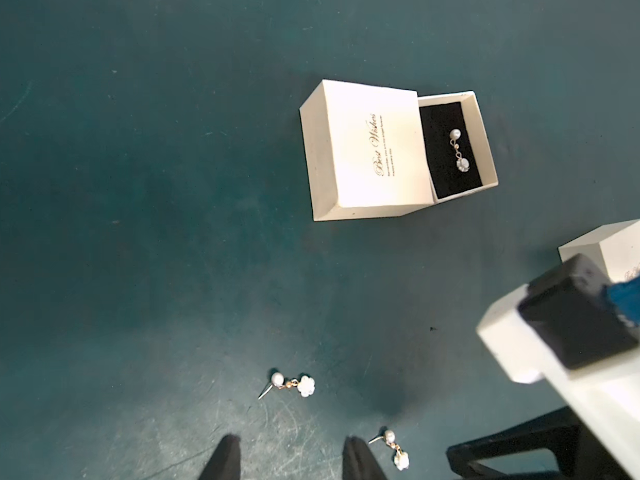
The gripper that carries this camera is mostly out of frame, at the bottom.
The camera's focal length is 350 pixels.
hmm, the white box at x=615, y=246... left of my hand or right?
Right

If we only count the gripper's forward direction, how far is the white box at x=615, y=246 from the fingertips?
23.5 centimetres

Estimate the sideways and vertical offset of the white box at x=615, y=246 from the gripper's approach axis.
Right 30.4 centimetres; down 4.6 centimetres

